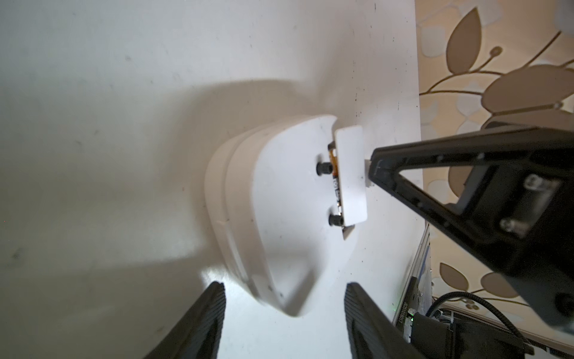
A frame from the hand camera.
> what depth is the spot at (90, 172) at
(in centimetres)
6.7
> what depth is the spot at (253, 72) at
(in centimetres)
11.0
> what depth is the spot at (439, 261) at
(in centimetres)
61.3
